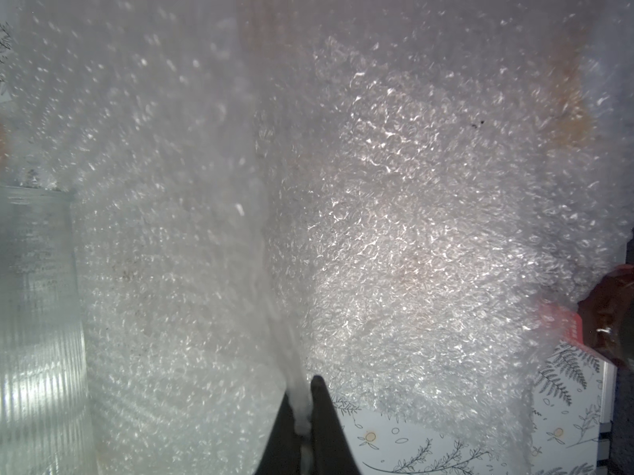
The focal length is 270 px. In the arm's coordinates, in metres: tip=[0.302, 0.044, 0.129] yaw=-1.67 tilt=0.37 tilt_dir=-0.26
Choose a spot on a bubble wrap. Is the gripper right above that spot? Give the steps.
Bubble wrap: at (428, 191)
Where the gripper would land: (305, 392)
Offset right in the picture ≈ 0.103 m
Offset up in the picture ≈ 0.076 m
Picture right, in the arm's axes = (cos(yaw), sin(yaw)) = (cos(-1.67), sin(-1.67)) = (-0.099, -0.995)
Picture up, in the arm's axes = (-sin(yaw), cos(yaw)) = (0.995, -0.099)
Move = offset right · picture right + offset up · picture up = 0.103 · (-0.099, -0.995) + 0.076 · (0.995, -0.099) = (0.065, -0.110) m
New position = tip + move = (0.302, 0.044) + (0.065, -0.110) = (0.367, -0.066) m
Length of the move = √(0.065² + (-0.110)²) = 0.128 m
Lined up (within 0.02 m)? 0.128 ≥ 0.02, so no
